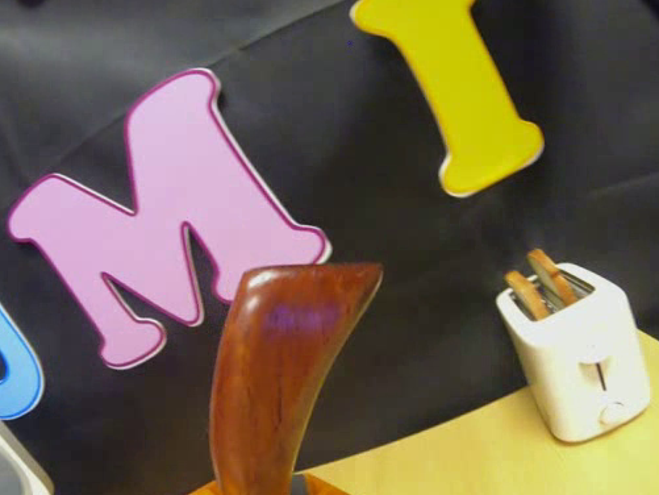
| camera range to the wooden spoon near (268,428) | 8 centimetres |
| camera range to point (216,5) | 43 centimetres |
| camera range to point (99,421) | 53 centimetres |
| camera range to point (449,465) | 47 centimetres |
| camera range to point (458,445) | 51 centimetres |
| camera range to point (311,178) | 47 centimetres |
